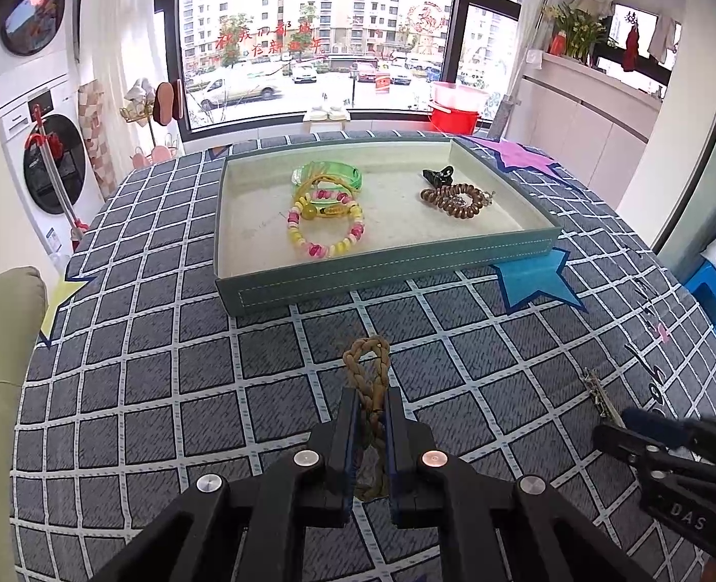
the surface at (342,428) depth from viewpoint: 9 cm.
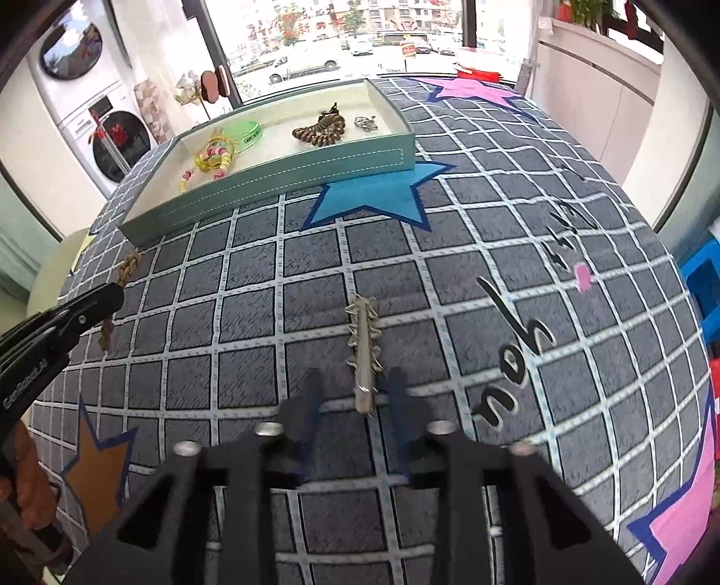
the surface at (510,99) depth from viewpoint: 30 cm.
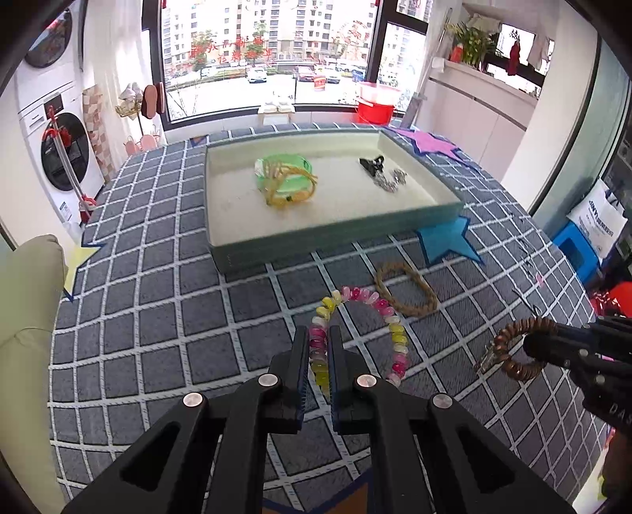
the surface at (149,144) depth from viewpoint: 122 cm.
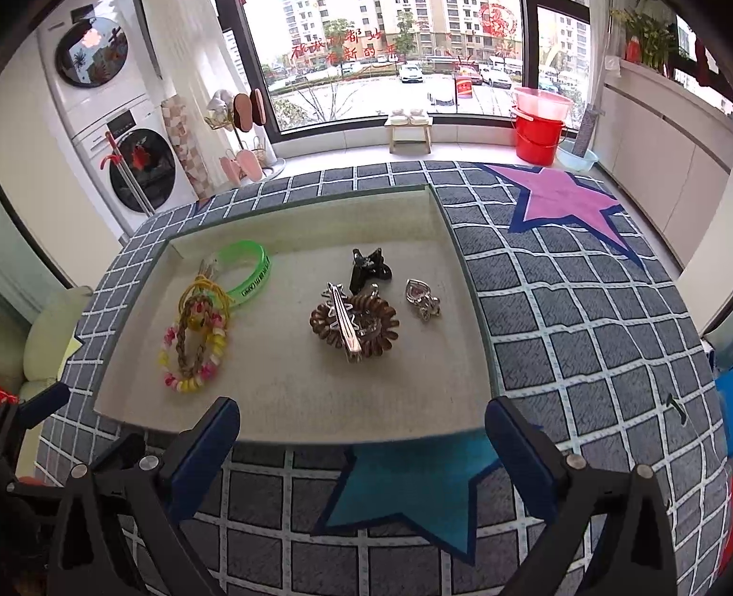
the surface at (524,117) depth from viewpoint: 125 cm.
